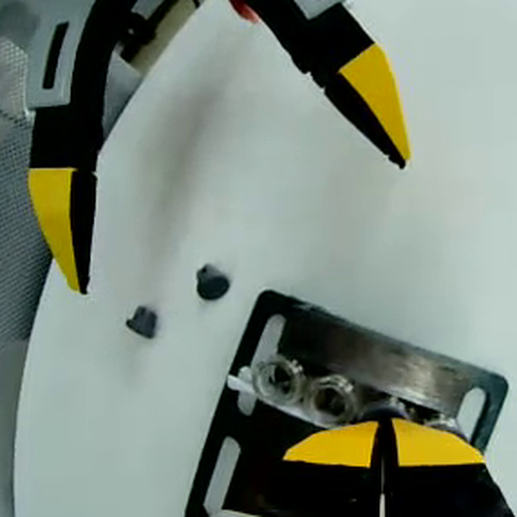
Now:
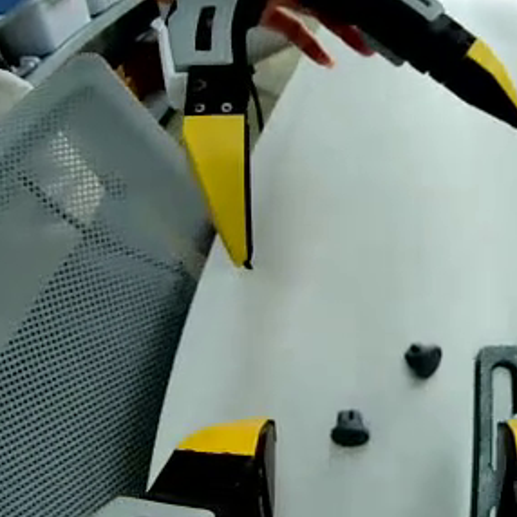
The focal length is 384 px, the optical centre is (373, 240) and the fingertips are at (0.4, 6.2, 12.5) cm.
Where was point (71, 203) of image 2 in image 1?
[8, 97]
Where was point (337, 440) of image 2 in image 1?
[130, 328]
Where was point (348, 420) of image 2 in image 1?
[140, 316]
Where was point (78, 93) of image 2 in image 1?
[10, 6]
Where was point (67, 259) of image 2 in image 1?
[2, 144]
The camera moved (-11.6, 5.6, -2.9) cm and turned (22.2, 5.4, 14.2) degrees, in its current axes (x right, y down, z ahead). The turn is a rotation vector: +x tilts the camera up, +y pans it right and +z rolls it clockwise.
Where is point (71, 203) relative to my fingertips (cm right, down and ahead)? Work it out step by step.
Match in image 1: (8, 97)
Lens distortion: too large to triangulate
Depth ≈ 19.1 cm
Right of the camera ≈ -19.5 cm
Down from the camera ≈ -2.4 cm
From the fingertips = (right, down, depth) - fingertips = (-19.5, -2.4, 19.1) - (0.4, 6.2, 12.5) = (-19.9, -8.6, 6.6) cm
Between the fingers? no
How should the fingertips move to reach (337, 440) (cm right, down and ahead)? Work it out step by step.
Match in image 1: (130, 328)
Lens distortion: too large to triangulate
Depth ≈ 17.0 cm
Right of the camera ≈ -1.8 cm
Down from the camera ≈ 9.8 cm
From the fingertips = (right, down, depth) - fingertips = (-1.8, 9.8, 17.0) - (0.4, 6.2, 12.5) = (-2.2, 3.6, 4.5) cm
Between the fingers? no
